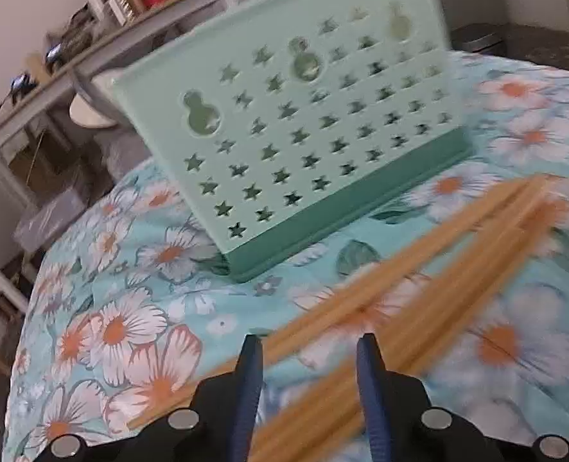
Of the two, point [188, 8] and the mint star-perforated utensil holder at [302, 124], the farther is point [188, 8].
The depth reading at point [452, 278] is 15.9 cm.
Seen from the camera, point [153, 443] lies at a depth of 6.7 cm.
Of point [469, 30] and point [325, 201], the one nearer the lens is point [325, 201].
